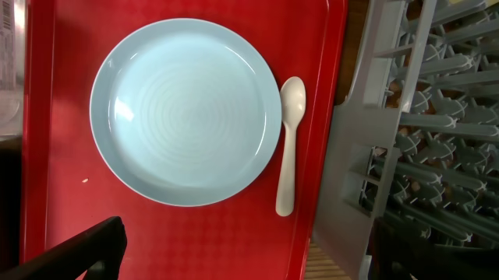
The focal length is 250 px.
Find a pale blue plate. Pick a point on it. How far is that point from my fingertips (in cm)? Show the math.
Where the fingertips would meet: at (247, 229), depth ≈ 9.5 cm
Pale blue plate: at (185, 111), depth ≈ 26.6 cm
Forward = object depth − fingertip depth = 26.6 − 9.5 = 17.1 cm
Right of the fingertips ≈ -6.6 cm
Down from the fingertips ≈ -6.4 cm
Total distance = √(forward² + right² + down²) = √(17.1² + (-6.6)² + (-6.4)²) = 19.4 cm
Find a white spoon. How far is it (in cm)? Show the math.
Location: (290, 148)
Opposite edges: (288, 216), (294, 76)
Apparent size = √((294 − 288)² + (216 − 76)²) = 140 px
Real size ≈ 16.0 cm
Distance from the camera = focal length × real size ÷ apparent size = 250 × 16.0 ÷ 140 = 28.6 cm
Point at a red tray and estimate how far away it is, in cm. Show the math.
Location: (47, 194)
Opposite edges: (23, 138), (326, 140)
Apparent size = √((326 − 23)² + (140 − 138)²) = 303 px
Real size ≈ 30.8 cm
Distance from the camera = focal length × real size ÷ apparent size = 250 × 30.8 ÷ 303 = 25.4 cm
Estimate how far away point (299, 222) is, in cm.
30.7
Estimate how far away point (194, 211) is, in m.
0.284
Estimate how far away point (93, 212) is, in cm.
26.6
